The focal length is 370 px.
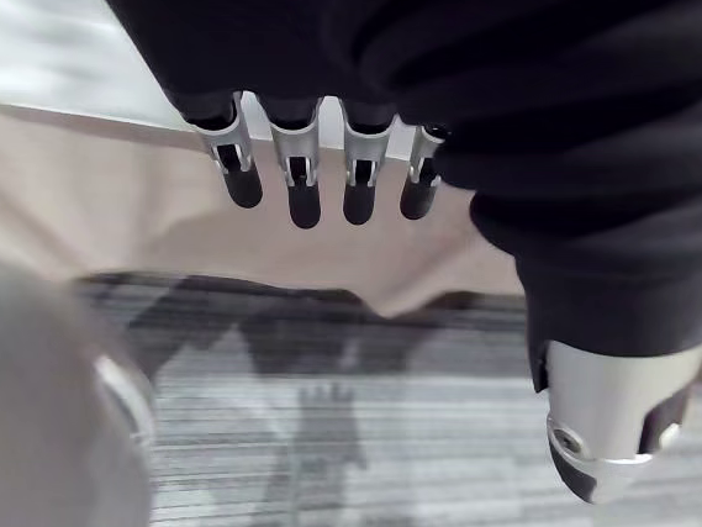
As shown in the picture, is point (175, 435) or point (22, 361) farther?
point (175, 435)

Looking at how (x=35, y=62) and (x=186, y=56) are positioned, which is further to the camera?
(x=35, y=62)

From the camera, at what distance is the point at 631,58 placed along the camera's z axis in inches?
1.49

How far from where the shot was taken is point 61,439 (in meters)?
0.166

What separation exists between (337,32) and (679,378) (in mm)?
80

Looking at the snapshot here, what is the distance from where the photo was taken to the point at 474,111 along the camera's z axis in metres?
0.052

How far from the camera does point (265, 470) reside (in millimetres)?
469

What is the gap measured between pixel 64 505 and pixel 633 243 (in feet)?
0.699

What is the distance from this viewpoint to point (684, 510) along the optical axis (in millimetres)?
550

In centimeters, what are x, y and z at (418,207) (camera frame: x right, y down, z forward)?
(3.3, -2.7, 17.9)

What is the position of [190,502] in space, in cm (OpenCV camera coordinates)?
(-18.7, 28.1, 44.5)

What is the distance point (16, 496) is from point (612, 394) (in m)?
0.187

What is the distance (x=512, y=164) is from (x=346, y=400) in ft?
1.659

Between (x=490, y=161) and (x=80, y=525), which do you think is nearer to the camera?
(x=490, y=161)

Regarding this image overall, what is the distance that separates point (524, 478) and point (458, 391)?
15.4cm

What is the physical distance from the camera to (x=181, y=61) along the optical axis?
0.068 m

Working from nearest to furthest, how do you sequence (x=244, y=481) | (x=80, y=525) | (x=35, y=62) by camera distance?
(x=80, y=525)
(x=35, y=62)
(x=244, y=481)

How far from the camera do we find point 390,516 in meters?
0.477

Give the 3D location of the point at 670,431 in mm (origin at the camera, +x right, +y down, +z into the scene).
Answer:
(66, 35, 72)

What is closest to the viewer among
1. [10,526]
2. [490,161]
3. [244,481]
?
[490,161]

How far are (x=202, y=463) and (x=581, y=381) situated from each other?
0.501 meters

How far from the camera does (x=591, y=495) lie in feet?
0.331

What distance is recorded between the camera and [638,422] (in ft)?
0.223
